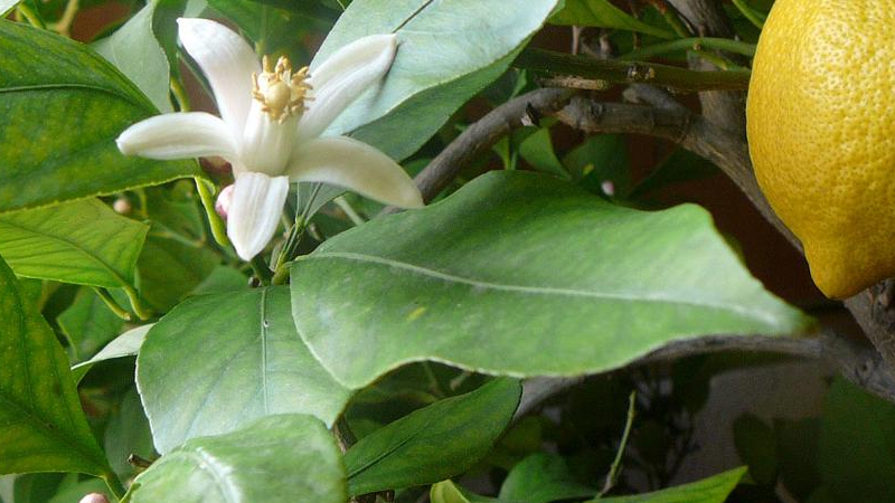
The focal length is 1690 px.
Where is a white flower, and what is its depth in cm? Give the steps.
Pixel: (275, 127)
Endpoints: (122, 132), (410, 178)
Size in pixels = sqrt((410 - 122)^2 + (178 - 132)^2) = 292 px
Physical size ≈ 5.5 cm
Depth = focal length * physical size / size in pixels = 1690 * 5.5 / 292 = 31.8 cm
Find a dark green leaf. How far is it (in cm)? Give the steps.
Pixel: (229, 367)
Endpoints: (135, 376), (321, 364)
Size in pixels = sqrt((321 - 135)^2 + (376 - 364)^2) = 186 px
Physical size ≈ 3.4 cm
Depth = focal length * physical size / size in pixels = 1690 * 3.4 / 186 = 30.9 cm
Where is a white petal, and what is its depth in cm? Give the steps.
Pixel: (355, 170)
Endpoints: (294, 151), (420, 191)
Size in pixels = sqrt((420 - 294)^2 + (191 - 151)^2) = 132 px
Physical size ≈ 2.5 cm
Depth = focal length * physical size / size in pixels = 1690 * 2.5 / 132 = 32.0 cm
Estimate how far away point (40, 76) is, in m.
0.310
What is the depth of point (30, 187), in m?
0.297
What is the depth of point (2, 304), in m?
0.344
